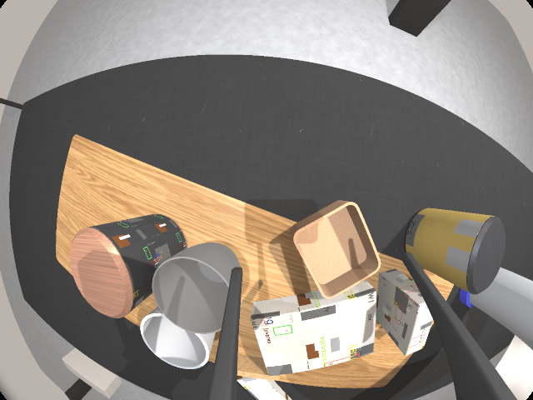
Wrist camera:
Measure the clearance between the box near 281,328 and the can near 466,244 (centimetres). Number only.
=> 6.3
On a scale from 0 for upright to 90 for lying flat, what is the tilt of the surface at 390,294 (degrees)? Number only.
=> 0
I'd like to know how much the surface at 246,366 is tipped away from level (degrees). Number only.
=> 90
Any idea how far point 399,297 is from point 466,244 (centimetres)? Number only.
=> 8.6
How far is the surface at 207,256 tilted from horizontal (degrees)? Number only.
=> 89
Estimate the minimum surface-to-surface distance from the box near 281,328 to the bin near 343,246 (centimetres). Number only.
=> 0.4
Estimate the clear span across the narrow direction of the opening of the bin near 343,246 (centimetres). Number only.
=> 6.3
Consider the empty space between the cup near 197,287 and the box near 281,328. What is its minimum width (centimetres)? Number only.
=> 3.1
